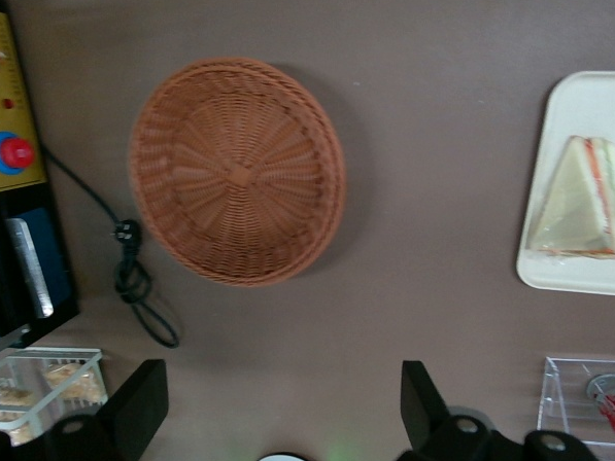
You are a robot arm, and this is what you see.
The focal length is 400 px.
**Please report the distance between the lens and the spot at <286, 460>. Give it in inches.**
Looks like 26.6in.

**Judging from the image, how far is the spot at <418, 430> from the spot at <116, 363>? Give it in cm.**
About 73.2cm.

